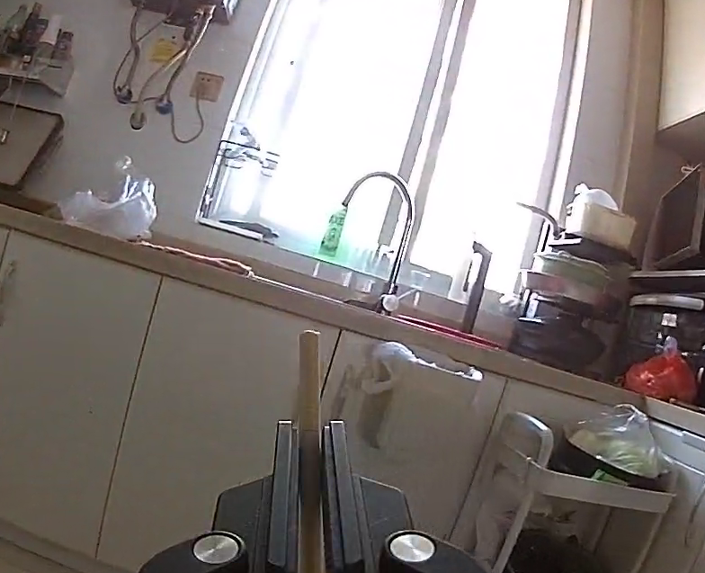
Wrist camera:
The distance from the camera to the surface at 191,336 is 42in.
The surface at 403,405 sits 39in from the camera.
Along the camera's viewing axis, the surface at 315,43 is 67in out.
